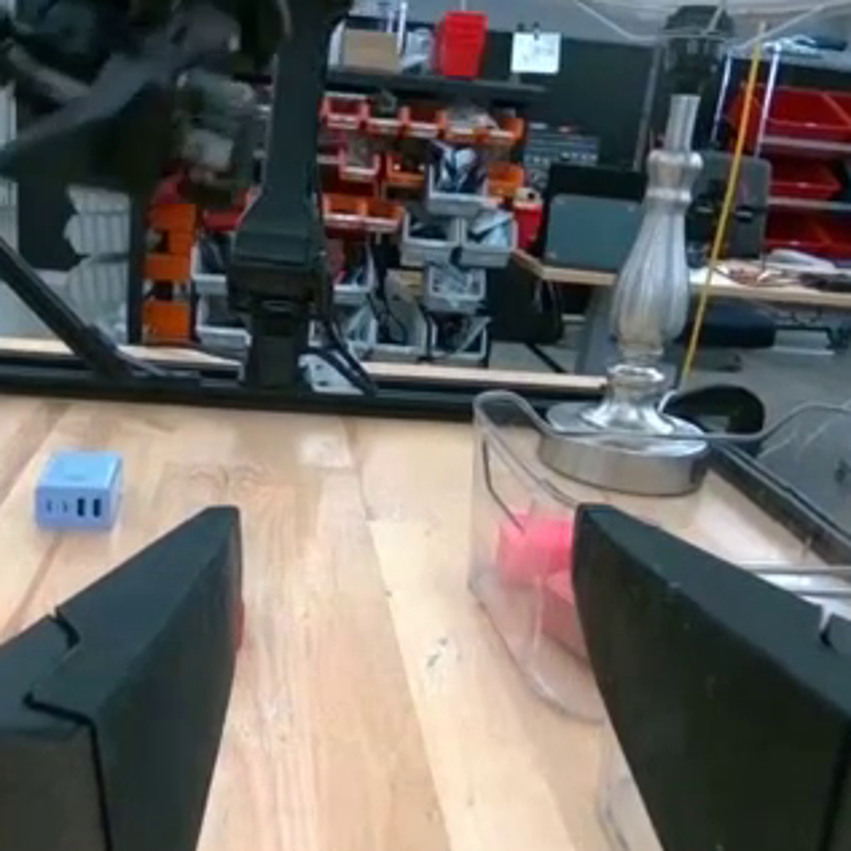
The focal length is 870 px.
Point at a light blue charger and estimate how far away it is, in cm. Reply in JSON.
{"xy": [81, 481], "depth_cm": 52.1}
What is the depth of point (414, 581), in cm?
49.9
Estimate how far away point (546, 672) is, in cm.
42.0
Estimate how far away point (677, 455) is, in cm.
64.3
